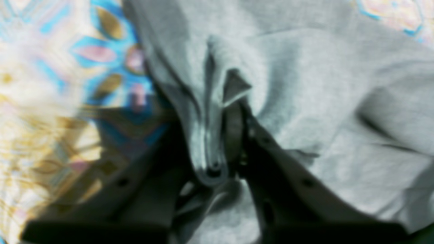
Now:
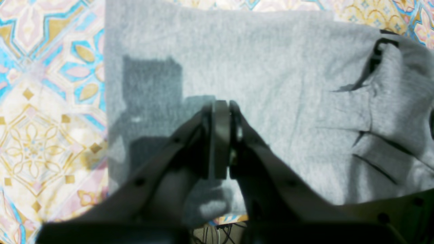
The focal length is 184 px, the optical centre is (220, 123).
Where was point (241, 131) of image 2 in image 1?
on the gripper
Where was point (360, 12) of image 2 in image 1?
out of view
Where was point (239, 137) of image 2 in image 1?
on the gripper
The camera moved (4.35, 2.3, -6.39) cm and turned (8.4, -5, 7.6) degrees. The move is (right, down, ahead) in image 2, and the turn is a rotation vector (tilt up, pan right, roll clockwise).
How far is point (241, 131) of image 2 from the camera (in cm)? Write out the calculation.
In image 1: it moves with the camera, so can't triangulate
Depth by eye ≈ 9.3 cm
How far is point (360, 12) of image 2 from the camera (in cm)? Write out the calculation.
In image 1: out of view, so can't triangulate
Depth by eye ≈ 22.2 cm
